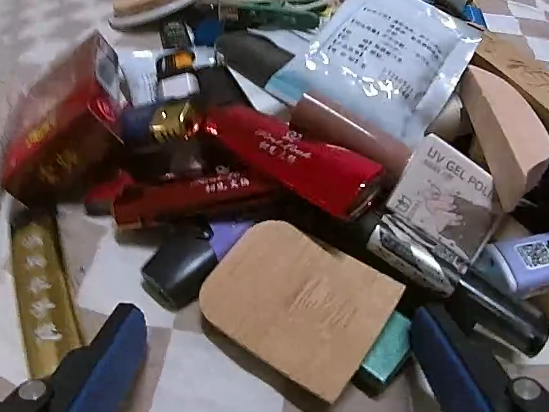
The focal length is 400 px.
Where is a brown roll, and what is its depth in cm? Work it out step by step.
Position in the image: (319, 116)
Endpoints: (296, 104), (403, 169)
Span in pixels = √((403 − 296)² + (169 − 104)²) = 125 px
Actual span ≈ 4.4 cm
Depth = focal length × actual span / span in pixels = 400 × 4.4 / 125 = 14.1 cm
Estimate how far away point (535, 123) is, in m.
0.13
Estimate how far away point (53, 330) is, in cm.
11.3
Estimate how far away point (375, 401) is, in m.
0.11
